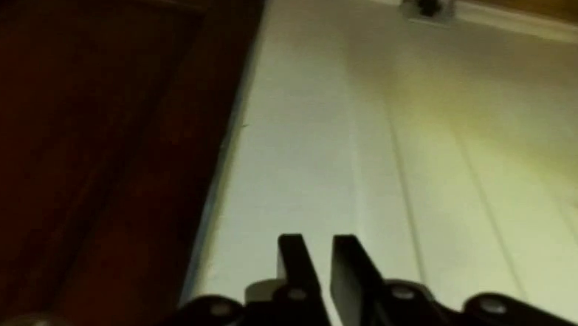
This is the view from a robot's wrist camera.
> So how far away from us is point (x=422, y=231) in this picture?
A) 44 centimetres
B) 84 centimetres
A
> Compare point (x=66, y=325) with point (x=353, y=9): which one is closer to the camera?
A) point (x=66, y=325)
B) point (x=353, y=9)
A
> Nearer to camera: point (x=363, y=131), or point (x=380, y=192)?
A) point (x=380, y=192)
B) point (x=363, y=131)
A
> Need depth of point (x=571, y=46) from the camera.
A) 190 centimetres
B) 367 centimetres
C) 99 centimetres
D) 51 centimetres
C
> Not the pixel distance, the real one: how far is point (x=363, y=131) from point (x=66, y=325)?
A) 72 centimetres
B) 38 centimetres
B
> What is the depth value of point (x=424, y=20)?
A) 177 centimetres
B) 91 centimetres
B
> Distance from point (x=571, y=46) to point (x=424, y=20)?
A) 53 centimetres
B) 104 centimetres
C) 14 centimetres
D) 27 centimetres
D
